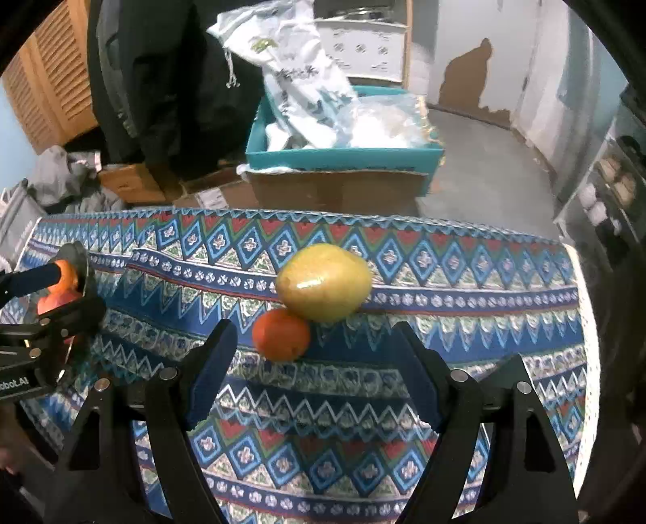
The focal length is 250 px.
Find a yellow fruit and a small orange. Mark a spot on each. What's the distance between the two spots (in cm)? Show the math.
Yellow fruit: pixel (324, 284), depth ≈ 18.0 cm
Small orange: pixel (279, 333), depth ≈ 18.4 cm
Offset in the image plane ≈ 5.1 cm
Depth offset = 18.4 − 18.0 = 0.4 cm
Straight-line distance = √(offset in the image plane² + depth offset²) = √(5.1² + 0.4²) = 5.1 cm
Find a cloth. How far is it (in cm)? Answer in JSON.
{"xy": [324, 437], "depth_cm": 17.5}
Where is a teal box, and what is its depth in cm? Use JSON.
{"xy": [422, 161], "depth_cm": 38.6}
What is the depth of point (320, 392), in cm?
19.7
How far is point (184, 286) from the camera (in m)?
0.242
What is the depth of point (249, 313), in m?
0.233
